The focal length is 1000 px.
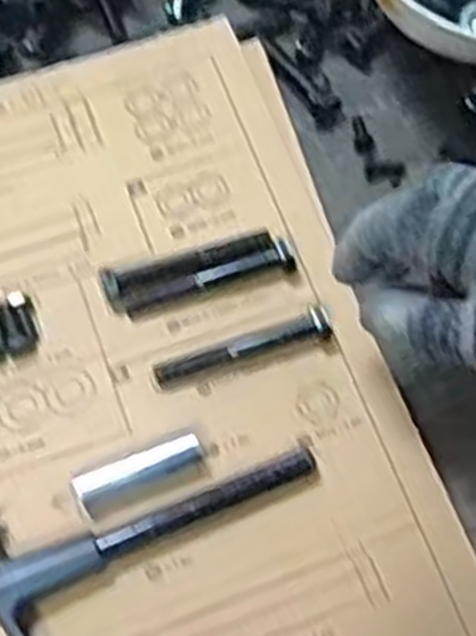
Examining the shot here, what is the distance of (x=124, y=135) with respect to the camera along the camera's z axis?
1.560 ft

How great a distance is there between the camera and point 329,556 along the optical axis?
0.387 meters

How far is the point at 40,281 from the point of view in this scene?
0.444 metres

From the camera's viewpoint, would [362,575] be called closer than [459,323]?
No

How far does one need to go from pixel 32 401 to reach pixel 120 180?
0.367 ft

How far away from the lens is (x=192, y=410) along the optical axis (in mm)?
417

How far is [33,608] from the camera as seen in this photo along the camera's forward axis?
381mm

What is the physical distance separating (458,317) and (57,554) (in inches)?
6.87

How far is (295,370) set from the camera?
420mm

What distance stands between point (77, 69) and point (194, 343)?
0.517 feet

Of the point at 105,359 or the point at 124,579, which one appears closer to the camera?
the point at 124,579

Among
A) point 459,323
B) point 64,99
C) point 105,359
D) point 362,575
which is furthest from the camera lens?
point 64,99

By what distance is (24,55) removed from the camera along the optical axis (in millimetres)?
505

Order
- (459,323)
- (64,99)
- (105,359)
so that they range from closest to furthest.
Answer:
(459,323) < (105,359) < (64,99)

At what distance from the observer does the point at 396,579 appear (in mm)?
381

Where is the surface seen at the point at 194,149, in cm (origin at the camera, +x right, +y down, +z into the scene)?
(-2.0, -7.9, 47.1)

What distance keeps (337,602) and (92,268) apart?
0.586 feet

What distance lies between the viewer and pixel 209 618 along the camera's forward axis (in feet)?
1.243

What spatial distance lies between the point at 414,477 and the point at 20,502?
0.156m

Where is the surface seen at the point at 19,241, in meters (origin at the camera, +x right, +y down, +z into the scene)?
(-0.096, -0.034, 0.454)

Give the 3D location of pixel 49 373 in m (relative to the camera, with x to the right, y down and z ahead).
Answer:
(-0.078, 0.023, 0.426)

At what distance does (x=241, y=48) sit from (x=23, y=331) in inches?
7.05
